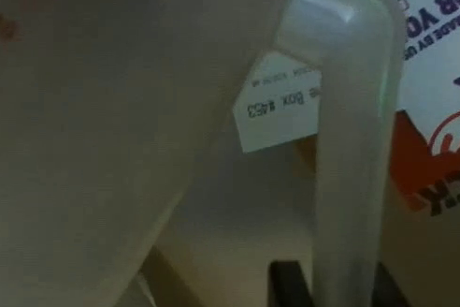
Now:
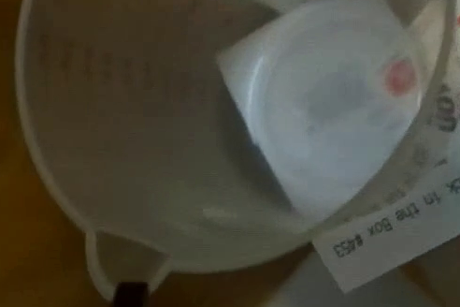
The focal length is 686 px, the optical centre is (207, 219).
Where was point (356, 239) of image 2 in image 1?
[269, 106]
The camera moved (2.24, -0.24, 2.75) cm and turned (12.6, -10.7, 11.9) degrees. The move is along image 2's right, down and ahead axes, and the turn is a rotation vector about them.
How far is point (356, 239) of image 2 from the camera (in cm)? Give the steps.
Same point in image 1: (269, 106)
Lens distortion: small
Without the rotation = (269, 106) rotated by (-12.6, 10.7, -11.9) degrees = (390, 232)
Parallax in x = 390 - 356 = 34 px
Pixels from centre = 390 - 207 = 183 px
Depth = (focal length * move right - pixels from centre * move ahead) / parallax = (686 * 2.24 - 183 * 2.75) / 34 = (1536.64 - 503.25) / 34 = 1033.39 / 34 = 30.4 cm
